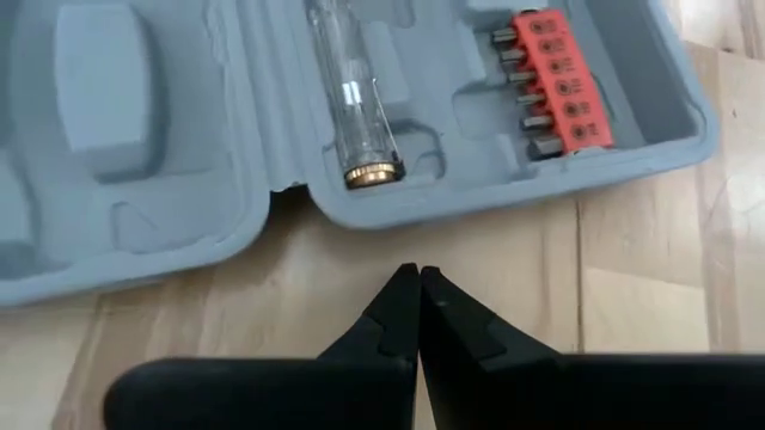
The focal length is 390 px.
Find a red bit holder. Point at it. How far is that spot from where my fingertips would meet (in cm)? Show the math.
Where the fingertips would meet: pixel (421, 286), depth ≈ 11.0 cm
Red bit holder: pixel (554, 75), depth ≈ 12.3 cm
Ahead = object depth − fingertip depth = 12.3 − 11.0 = 1.3 cm
Right of the fingertips ≈ 4.4 cm
Down from the fingertips ≈ -6.5 cm
Straight-line distance = √(ahead² + right² + down²) = √(1.3² + 4.4² + (-6.5)²) = 8.0 cm
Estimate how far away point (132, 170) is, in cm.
10.2
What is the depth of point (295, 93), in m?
0.099
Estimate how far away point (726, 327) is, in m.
0.135
